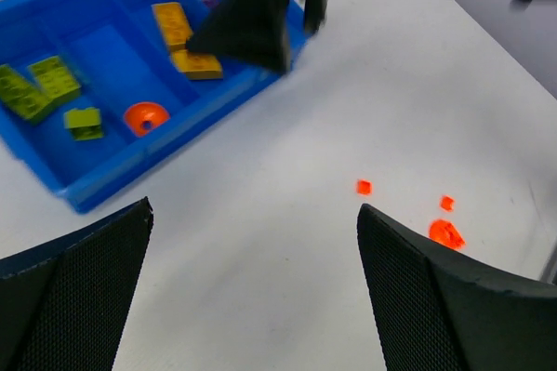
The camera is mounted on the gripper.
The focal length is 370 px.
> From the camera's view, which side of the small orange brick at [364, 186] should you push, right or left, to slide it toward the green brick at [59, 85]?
right
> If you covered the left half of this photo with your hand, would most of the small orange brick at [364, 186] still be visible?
yes
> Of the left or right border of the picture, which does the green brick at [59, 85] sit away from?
right
